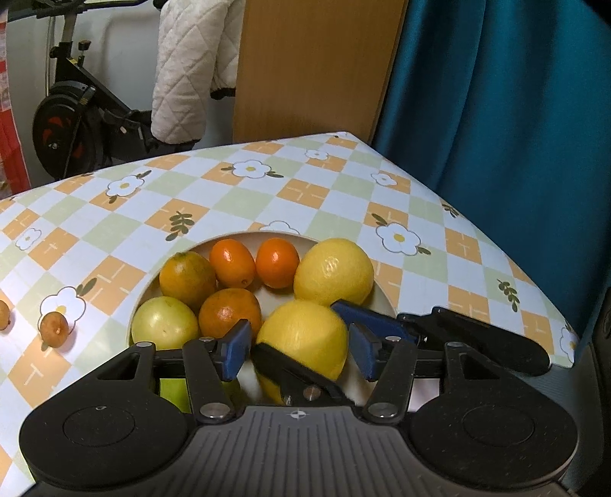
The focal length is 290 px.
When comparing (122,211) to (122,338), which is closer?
(122,338)

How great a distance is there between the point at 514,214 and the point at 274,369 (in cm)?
44.5

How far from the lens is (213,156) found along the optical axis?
404mm

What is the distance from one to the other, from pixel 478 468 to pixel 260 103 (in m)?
0.637

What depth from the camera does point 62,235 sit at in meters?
0.246

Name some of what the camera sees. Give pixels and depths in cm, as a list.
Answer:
- tablecloth (306,191): 36.2 cm
- bowl (382,302): 21.9 cm

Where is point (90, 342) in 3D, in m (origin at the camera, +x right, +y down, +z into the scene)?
(-0.166, 0.066, 0.176)

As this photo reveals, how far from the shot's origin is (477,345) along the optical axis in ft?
0.426

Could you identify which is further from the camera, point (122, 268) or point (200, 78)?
point (200, 78)

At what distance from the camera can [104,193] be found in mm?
310

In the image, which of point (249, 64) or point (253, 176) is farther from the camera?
point (249, 64)

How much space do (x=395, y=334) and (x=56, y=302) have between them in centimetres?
28.1

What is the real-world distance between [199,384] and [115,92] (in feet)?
4.759

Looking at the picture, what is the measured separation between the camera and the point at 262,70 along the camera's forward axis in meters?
0.487

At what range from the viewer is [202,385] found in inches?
2.81

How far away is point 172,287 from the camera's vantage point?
18.5cm

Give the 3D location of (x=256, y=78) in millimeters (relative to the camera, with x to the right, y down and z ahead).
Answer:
(-87, -371, 498)

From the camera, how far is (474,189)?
0.433 m
